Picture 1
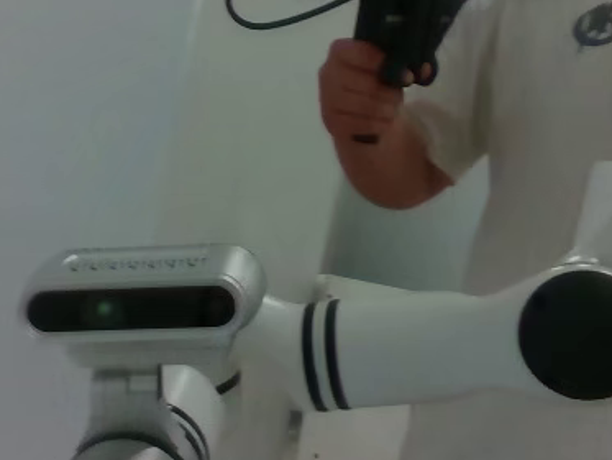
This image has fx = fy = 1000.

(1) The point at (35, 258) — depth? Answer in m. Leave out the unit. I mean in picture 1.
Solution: 0.75
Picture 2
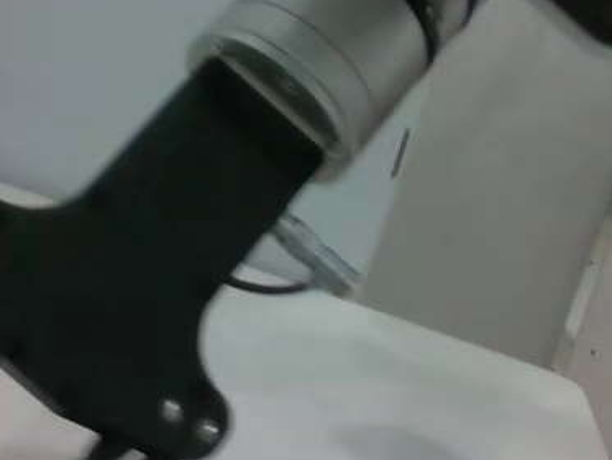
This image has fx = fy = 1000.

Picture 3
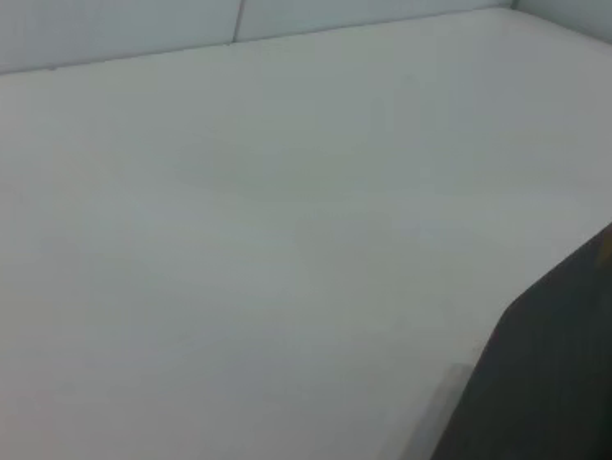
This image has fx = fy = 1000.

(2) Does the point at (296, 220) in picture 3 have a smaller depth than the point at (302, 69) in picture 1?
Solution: yes
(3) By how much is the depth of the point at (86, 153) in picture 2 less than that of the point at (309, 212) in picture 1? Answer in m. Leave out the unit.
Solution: 0.99
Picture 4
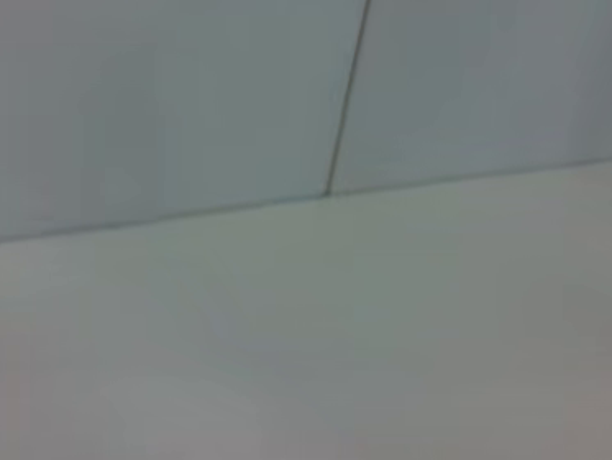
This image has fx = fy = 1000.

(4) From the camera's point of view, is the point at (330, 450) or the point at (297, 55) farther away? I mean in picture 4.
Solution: point at (297, 55)
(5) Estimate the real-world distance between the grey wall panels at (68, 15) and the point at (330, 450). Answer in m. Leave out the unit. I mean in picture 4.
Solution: 0.20
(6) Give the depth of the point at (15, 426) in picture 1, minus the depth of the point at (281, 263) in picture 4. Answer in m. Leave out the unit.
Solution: 0.28
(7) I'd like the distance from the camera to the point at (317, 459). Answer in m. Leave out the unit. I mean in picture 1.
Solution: 1.80
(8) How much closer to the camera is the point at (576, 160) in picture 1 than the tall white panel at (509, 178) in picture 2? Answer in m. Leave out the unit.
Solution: 0.84
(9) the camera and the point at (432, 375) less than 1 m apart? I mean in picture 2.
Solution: yes
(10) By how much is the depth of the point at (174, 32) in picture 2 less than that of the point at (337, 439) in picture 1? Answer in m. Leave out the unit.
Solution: 0.95
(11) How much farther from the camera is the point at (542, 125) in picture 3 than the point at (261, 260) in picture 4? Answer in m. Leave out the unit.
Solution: 0.14
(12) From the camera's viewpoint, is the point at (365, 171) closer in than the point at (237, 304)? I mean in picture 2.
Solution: no
